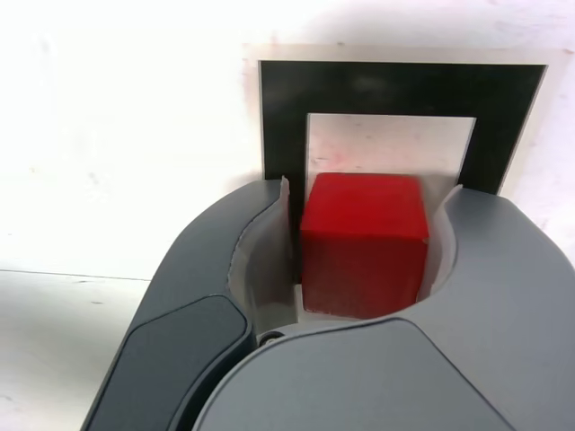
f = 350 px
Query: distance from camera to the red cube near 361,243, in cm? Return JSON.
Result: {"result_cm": 10.9}
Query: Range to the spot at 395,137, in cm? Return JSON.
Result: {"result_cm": 13.5}
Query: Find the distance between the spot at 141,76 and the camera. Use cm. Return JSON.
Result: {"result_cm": 13.0}
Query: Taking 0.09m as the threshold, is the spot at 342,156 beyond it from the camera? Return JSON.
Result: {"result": true}
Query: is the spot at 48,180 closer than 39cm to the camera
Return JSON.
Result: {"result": true}
